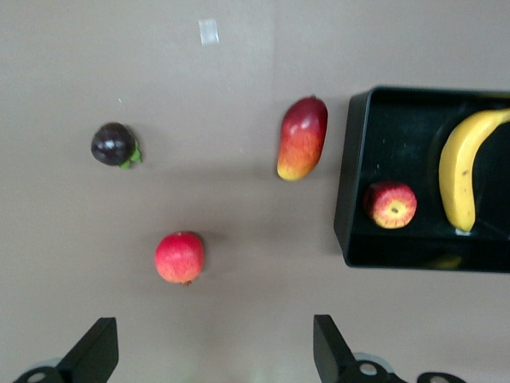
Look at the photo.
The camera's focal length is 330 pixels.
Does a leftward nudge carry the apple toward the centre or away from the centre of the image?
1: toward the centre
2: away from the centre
1
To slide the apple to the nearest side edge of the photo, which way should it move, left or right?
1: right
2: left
1
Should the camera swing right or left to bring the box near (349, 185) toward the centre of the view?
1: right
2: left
1
